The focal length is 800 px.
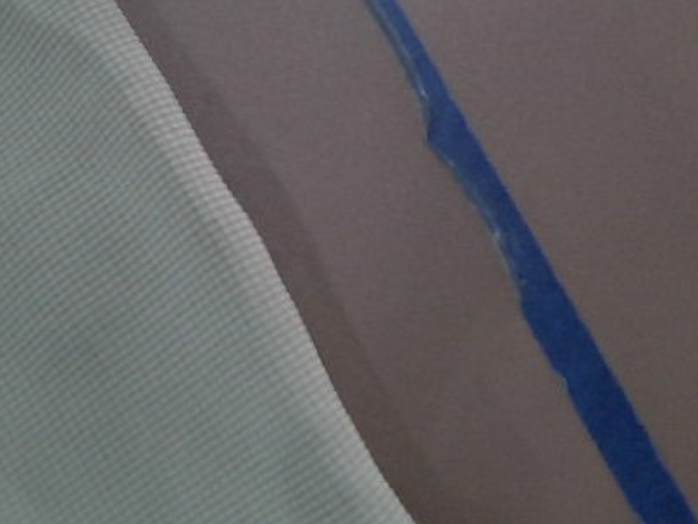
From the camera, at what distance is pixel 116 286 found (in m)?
0.172

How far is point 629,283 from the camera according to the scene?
163 millimetres

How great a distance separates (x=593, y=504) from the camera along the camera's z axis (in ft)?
0.533

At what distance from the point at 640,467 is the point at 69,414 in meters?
0.118

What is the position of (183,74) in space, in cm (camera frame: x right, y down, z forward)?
(-3.8, -4.3, 18.0)

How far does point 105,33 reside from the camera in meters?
0.178

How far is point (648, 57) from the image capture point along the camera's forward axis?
16.5 cm

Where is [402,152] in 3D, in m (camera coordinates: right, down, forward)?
(0.012, -0.024, 0.171)

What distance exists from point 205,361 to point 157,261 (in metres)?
0.024

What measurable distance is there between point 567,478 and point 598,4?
98 millimetres

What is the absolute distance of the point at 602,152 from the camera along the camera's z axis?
0.165 metres

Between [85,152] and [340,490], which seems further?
[85,152]

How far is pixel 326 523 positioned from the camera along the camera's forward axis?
161 mm

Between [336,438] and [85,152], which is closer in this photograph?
[336,438]

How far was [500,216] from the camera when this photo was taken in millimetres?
168

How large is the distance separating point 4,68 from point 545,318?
0.443ft

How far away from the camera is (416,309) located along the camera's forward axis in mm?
169

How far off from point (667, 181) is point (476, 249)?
0.134 feet

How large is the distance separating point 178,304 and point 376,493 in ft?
0.184

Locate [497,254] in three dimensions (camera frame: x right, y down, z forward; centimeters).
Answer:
(3.1, -0.2, 16.7)
